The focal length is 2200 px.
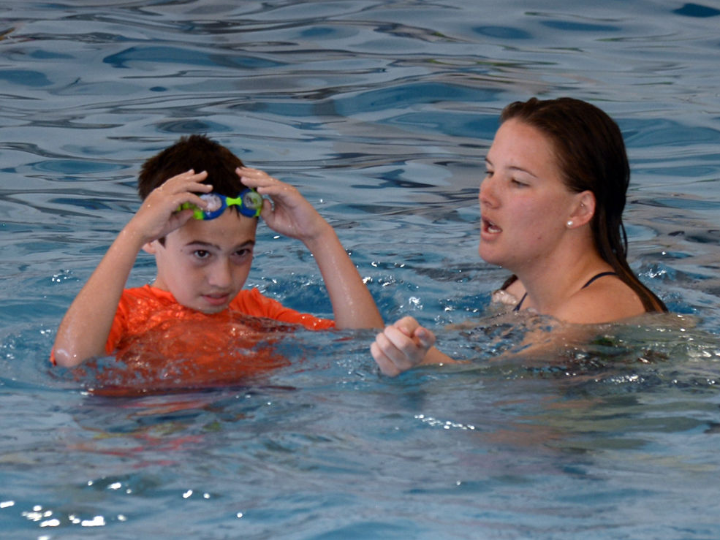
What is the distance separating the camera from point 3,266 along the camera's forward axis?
1137 centimetres

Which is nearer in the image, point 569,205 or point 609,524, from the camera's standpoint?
point 609,524

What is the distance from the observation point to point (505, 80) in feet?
62.1

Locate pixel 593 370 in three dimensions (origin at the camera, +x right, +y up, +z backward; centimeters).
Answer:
(82, -35, -772)

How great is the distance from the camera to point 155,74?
19372mm

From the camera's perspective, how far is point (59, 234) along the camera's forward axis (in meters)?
12.7

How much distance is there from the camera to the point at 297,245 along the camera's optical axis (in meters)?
12.7

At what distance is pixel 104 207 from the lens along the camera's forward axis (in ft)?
45.1

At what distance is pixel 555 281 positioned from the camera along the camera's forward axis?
8638mm

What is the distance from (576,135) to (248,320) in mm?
1460

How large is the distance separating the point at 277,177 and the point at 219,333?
692 centimetres

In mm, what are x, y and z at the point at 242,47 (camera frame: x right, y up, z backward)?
(-1134, 2141, -21222)

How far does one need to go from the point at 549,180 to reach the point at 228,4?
16.6 metres

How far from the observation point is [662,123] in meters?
17.2

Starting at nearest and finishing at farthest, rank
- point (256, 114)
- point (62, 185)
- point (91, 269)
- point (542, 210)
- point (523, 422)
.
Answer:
point (523, 422) < point (542, 210) < point (91, 269) < point (62, 185) < point (256, 114)

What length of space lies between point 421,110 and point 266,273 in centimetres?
666

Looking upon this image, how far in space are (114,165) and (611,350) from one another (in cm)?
796

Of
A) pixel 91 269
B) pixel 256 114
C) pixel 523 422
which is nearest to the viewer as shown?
pixel 523 422

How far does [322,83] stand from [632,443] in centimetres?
1292

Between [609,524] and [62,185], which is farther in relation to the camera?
[62,185]

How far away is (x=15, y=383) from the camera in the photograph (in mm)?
7714

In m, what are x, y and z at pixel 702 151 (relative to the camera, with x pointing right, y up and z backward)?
(2.53, 0.87, -16.21)
